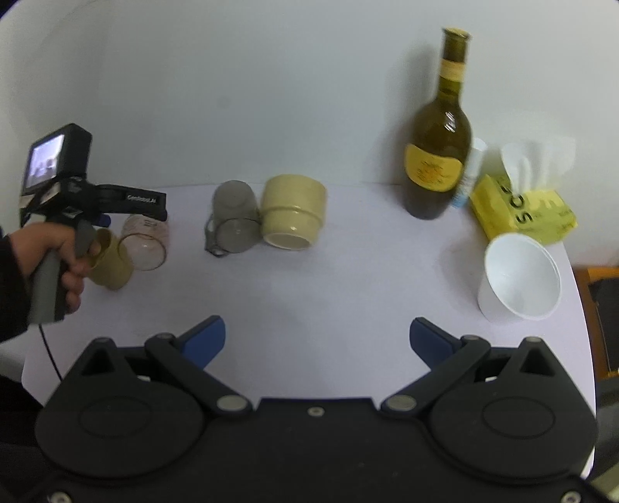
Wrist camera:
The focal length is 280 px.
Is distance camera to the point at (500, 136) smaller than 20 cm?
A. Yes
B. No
B.
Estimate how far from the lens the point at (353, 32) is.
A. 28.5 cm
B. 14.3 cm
A.
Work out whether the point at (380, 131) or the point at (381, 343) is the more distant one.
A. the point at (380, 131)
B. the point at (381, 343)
A.
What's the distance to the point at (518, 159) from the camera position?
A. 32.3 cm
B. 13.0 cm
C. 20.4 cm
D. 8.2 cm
A.
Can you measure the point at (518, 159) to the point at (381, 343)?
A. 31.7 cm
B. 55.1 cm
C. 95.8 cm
A.
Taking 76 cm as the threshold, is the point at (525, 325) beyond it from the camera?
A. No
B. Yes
A.
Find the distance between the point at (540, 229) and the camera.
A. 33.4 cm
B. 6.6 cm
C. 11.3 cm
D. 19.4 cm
A.
